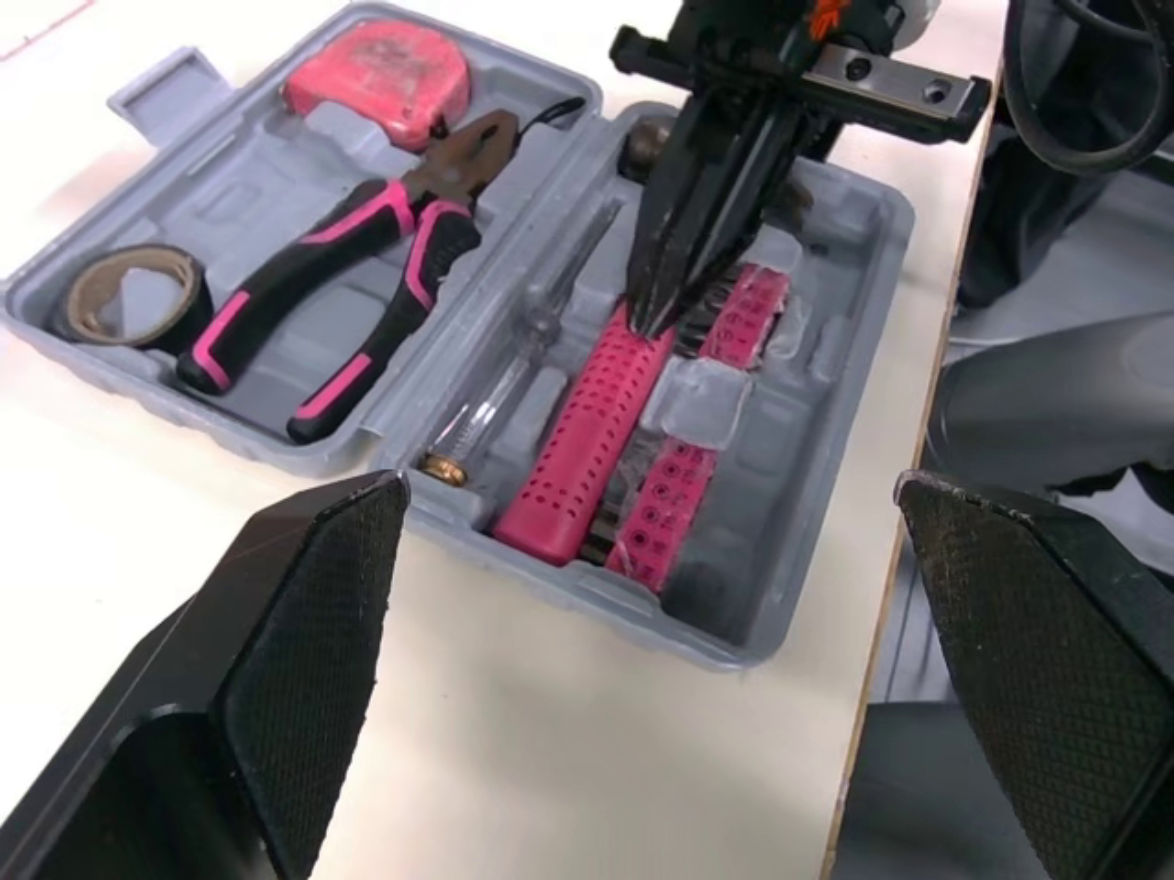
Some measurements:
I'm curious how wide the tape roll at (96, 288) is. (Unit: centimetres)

4.2

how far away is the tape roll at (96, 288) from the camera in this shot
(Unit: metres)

0.226

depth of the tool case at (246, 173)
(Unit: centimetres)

26.1

